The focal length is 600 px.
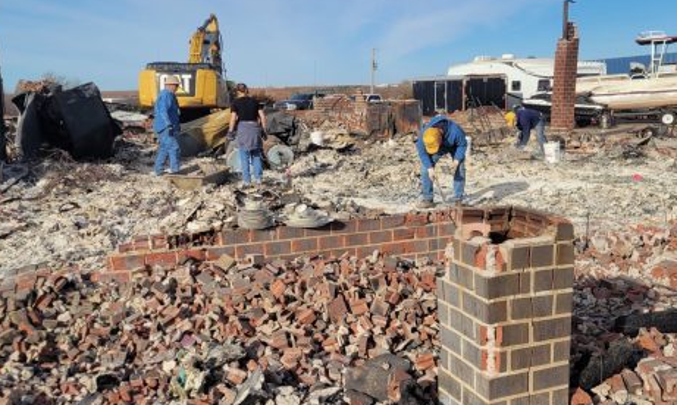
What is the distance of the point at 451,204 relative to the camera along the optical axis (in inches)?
288

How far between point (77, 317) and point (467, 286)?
91.7 inches

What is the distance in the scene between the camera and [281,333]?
3.26 metres

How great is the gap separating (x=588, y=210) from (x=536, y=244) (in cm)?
493

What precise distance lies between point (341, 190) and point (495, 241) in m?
6.00

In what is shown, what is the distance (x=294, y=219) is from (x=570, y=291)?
216cm

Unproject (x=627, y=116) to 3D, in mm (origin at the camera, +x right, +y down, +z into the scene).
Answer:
(8201, -2434, 17117)

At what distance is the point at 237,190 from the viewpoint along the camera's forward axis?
5404 mm

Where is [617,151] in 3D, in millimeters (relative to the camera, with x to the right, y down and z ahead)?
(5154, -935, 11146)

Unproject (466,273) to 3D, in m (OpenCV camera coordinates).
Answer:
(0.55, 0.31, 2.59)

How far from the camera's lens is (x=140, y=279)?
12.6 ft

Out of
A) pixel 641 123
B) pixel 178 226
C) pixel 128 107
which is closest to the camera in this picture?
pixel 178 226

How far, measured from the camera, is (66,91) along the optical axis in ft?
32.7

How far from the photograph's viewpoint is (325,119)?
1681 cm

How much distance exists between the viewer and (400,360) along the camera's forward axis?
306 centimetres

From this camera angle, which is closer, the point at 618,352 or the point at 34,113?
the point at 618,352

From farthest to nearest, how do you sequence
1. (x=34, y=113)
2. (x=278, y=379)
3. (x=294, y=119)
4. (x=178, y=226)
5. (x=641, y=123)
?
(x=641, y=123), (x=294, y=119), (x=34, y=113), (x=178, y=226), (x=278, y=379)

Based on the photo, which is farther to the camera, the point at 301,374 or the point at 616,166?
the point at 616,166

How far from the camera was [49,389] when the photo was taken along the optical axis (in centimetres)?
287

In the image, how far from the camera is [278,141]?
39.6 feet

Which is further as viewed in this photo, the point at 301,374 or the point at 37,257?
the point at 37,257

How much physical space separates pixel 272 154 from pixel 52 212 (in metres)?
4.93

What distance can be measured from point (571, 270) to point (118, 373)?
2249mm
